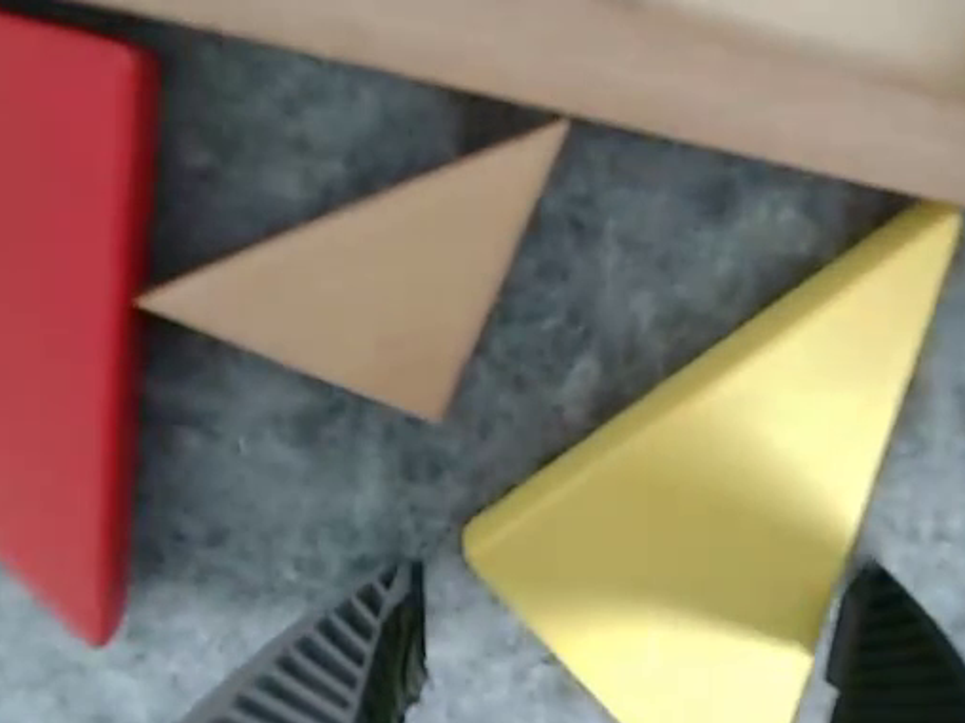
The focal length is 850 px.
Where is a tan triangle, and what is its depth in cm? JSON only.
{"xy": [367, 285], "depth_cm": 9.7}
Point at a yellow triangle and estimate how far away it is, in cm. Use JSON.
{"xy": [717, 513], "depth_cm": 11.7}
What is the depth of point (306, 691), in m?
0.10
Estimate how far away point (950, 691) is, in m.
0.10
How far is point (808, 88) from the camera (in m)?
0.09
